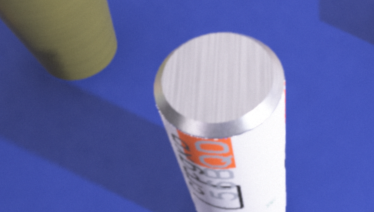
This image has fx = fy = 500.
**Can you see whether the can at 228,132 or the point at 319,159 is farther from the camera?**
the point at 319,159

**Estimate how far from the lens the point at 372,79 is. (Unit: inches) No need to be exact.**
14 inches

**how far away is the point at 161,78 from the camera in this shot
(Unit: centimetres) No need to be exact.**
21 centimetres

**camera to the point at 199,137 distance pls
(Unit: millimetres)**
192 millimetres

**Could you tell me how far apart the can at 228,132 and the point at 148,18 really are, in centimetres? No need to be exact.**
25 centimetres

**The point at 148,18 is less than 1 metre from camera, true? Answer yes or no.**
yes

